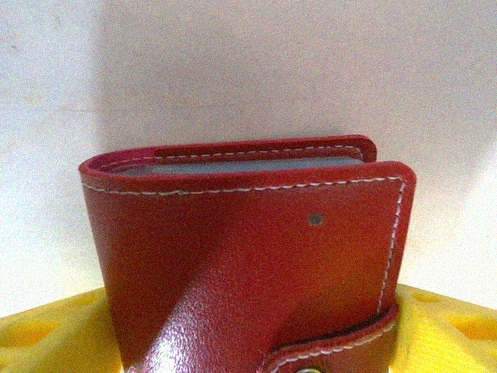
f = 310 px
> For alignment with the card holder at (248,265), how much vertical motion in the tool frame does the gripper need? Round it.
1in up.
